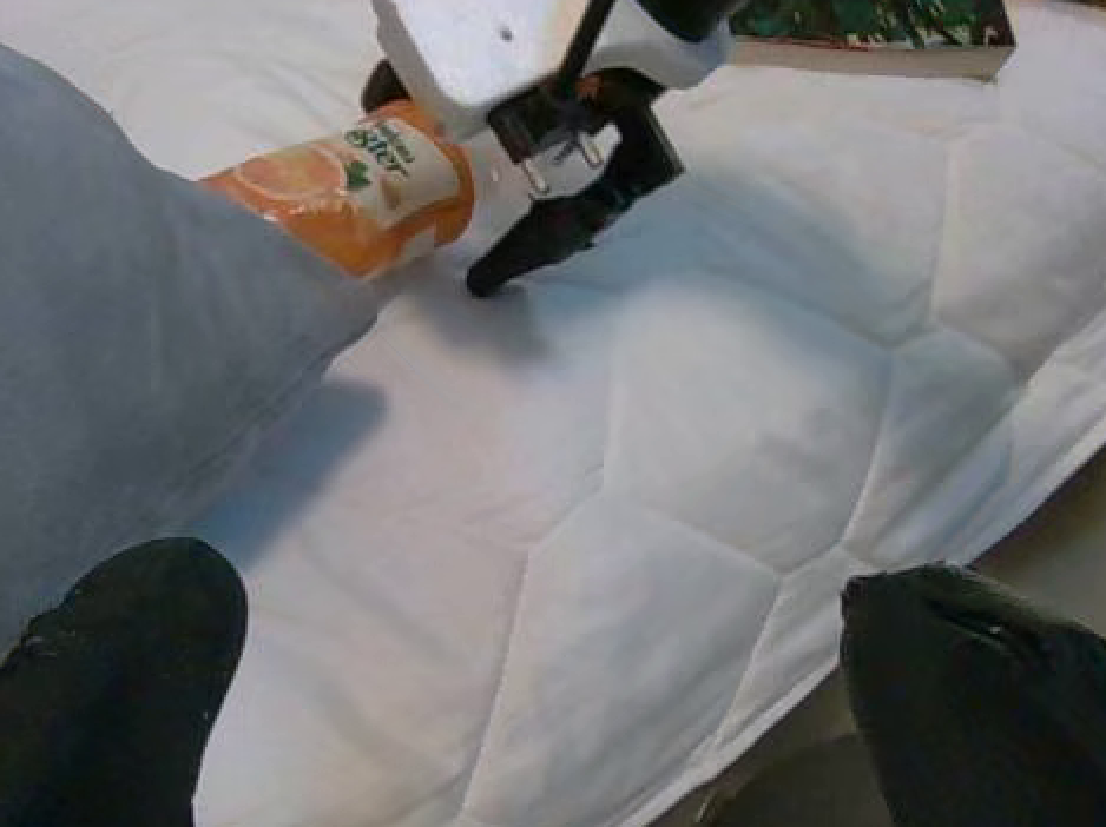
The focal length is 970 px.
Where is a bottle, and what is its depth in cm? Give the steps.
Position in the image: (350, 187)
Endpoints: (323, 139), (375, 273)
Apparent size = √((375 − 323)² + (273 − 139)²) = 144 px
Real size ≈ 4.3 cm
Distance = focal length × real size / apparent size = 970 × 4.3 / 144 = 29.0 cm
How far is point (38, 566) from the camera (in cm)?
19.9
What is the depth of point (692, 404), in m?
0.345
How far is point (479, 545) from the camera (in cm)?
30.9
